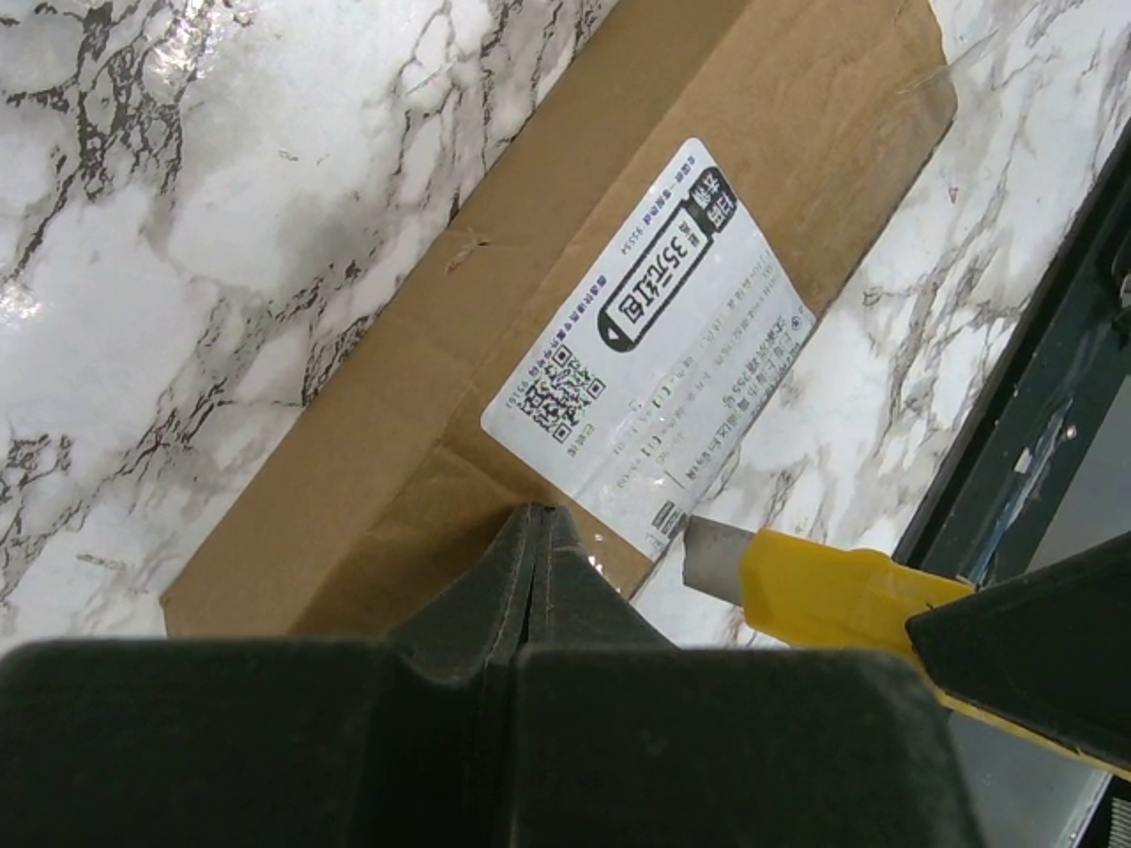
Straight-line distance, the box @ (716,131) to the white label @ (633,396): 5.8 centimeters.
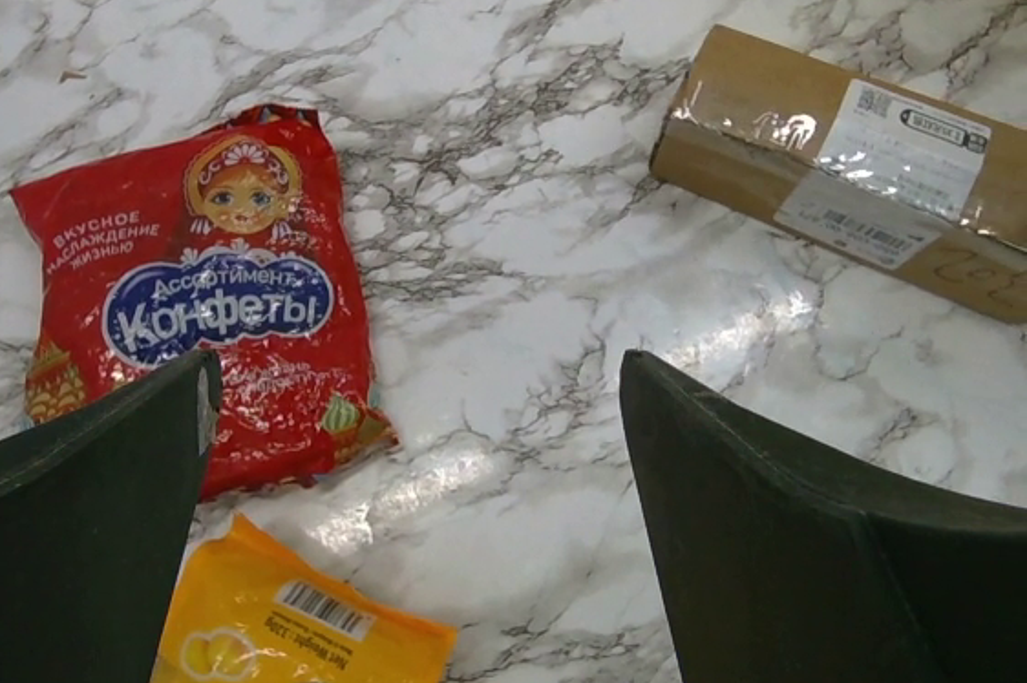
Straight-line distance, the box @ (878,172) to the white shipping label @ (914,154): 2.3 centimeters.
